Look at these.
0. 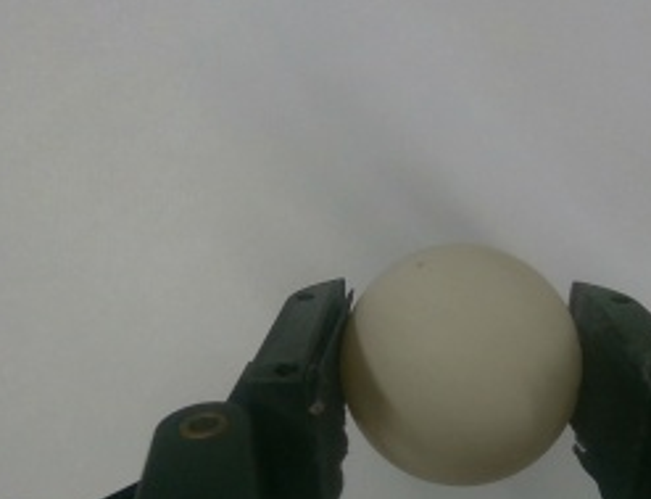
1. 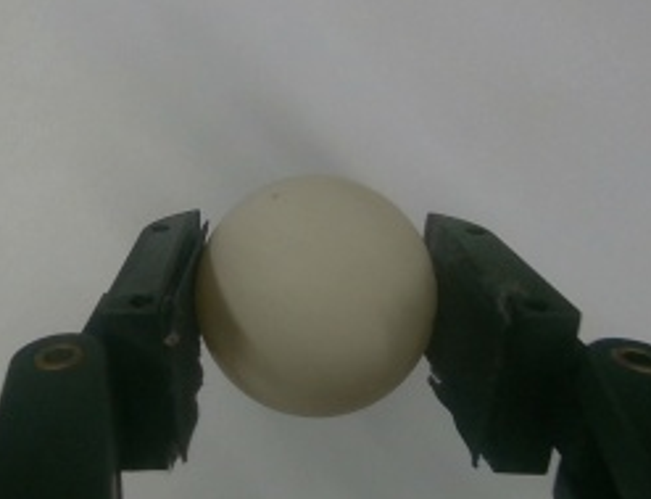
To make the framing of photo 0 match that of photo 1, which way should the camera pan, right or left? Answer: right
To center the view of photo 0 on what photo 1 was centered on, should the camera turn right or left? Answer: right
